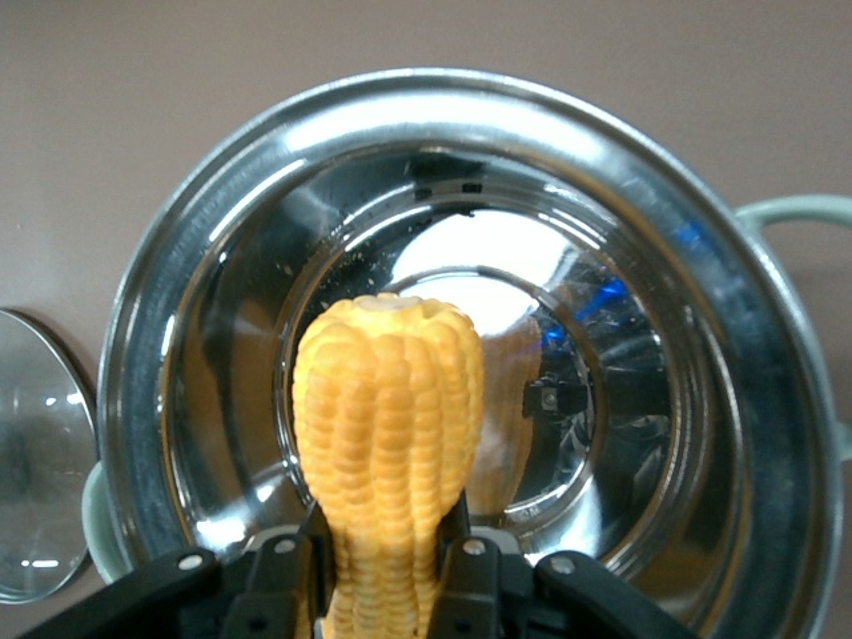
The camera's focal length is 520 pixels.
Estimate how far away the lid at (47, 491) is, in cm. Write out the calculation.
True size ≈ 20.4 cm
Opposite edges: (47, 332), (47, 594)
Size in the image = 594 - 332 = 262 px
Depth = focal length × true size / size in the image = 520 × 20.4 / 262 = 40.5 cm
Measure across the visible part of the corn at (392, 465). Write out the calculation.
True size ≈ 4.2 cm
Opposite edges: (302, 465), (471, 465)
Size in the image = 471 - 302 = 169 px
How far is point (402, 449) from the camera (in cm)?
11.7
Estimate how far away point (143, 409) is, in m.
0.194
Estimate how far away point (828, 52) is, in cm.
23.1
